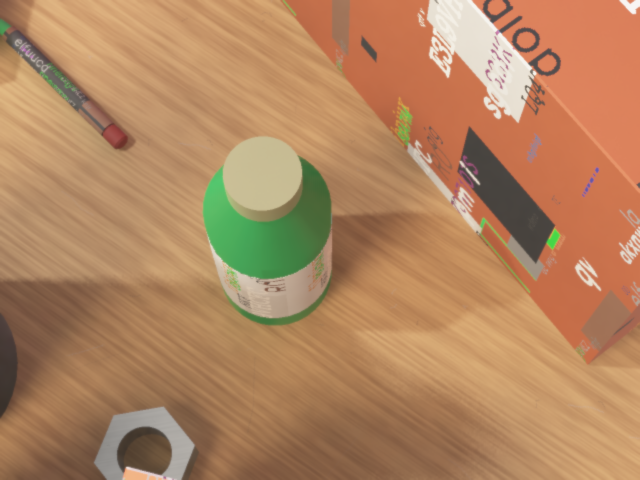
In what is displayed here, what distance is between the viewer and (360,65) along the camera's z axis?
0.620m

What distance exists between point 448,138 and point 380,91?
0.183 feet

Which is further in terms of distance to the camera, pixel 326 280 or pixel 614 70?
pixel 326 280

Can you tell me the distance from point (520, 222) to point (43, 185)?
0.232m

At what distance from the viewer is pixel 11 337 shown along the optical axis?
60.9 cm

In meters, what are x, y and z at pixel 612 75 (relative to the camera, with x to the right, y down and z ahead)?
(0.101, -0.057, 0.456)

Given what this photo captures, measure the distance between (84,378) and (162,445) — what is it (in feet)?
0.158

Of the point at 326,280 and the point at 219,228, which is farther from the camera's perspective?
the point at 326,280

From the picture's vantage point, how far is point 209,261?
62.5cm

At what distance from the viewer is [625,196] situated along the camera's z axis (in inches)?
17.91

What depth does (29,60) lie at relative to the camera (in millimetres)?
650

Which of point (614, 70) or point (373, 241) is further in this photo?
point (373, 241)

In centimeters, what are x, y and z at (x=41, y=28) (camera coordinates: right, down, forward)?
(-14.0, -10.6, 66.4)

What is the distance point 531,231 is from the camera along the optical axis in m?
0.560

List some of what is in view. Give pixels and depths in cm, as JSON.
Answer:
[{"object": "bottle", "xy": [270, 231], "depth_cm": 51.4}]

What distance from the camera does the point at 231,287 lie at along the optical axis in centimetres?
57.8

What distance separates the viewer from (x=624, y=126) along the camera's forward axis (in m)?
0.450

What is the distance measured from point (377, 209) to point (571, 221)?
0.139 m
